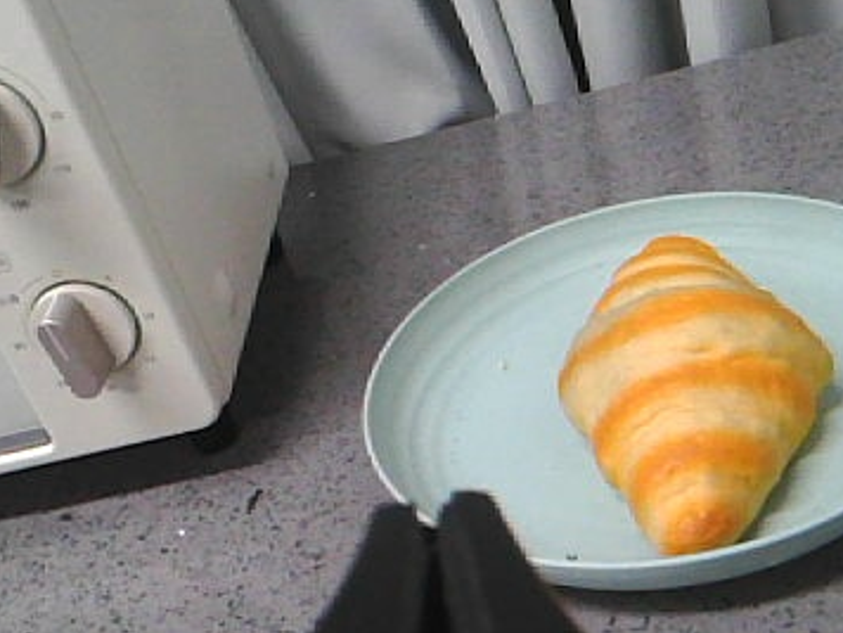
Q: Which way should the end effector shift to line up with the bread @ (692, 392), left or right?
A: The answer is right.
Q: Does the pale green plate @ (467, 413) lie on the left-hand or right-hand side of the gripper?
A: Right, that's it.
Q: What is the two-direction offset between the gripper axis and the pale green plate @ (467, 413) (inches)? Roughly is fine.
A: Shift 1 inch to the right and 5 inches down.
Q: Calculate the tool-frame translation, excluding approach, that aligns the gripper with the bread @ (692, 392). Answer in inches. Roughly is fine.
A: To line the gripper up with the bread @ (692, 392) in its own frame, it should move 3 inches right and 3 inches down.
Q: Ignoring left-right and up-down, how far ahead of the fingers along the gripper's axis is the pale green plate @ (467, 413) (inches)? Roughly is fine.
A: Around 11 inches to go.
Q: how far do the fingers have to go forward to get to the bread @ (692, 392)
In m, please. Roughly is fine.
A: 0.20 meters from the fingertips.
